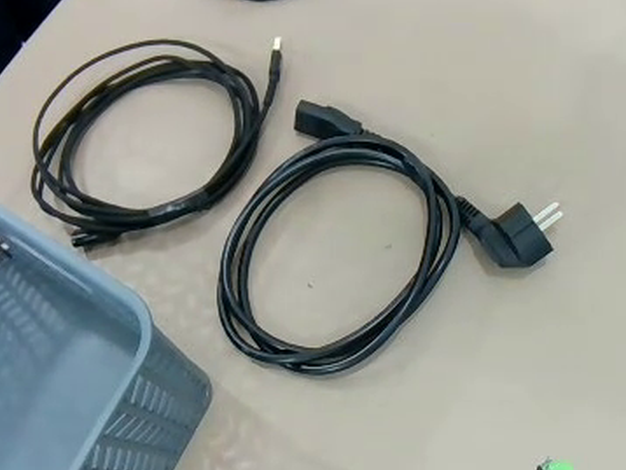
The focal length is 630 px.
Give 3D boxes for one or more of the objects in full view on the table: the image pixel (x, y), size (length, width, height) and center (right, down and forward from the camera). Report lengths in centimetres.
- black power cable: [516, 238], [18.6, 16.5, 3.0], [3.3, 1.6, 38.2] cm
- black power cable: [55, 189], [18.7, 18.1, 2.1], [-13.0, -7.7, 45.1] cm

